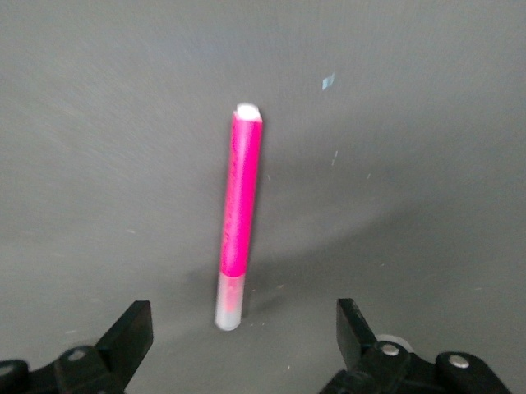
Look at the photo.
> gripper aperture needed for the pink marker in inches?
0.6 inches
> Okay, and how long is the pink marker in inches?
5.7 inches
